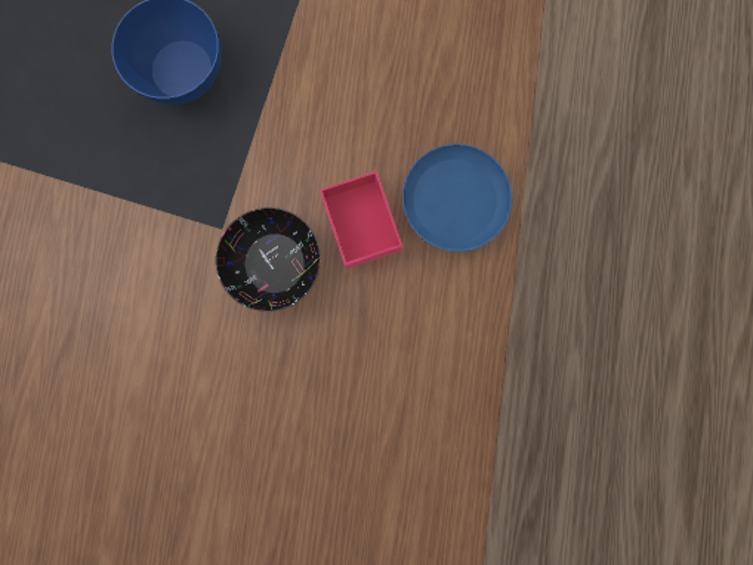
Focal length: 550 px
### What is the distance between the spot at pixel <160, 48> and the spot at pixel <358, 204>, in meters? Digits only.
0.301

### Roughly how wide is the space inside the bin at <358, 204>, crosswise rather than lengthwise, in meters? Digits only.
0.061

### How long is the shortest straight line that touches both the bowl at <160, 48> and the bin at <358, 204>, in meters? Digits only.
0.169

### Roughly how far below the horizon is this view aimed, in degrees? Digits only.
85

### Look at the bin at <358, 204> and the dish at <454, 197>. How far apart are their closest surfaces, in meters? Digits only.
0.016

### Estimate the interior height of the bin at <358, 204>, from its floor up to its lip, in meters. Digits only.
0.033

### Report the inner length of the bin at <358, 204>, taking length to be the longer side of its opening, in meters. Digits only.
0.084

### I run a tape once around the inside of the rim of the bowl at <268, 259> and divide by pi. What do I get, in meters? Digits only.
0.111

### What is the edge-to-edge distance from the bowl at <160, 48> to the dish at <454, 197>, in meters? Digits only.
0.239

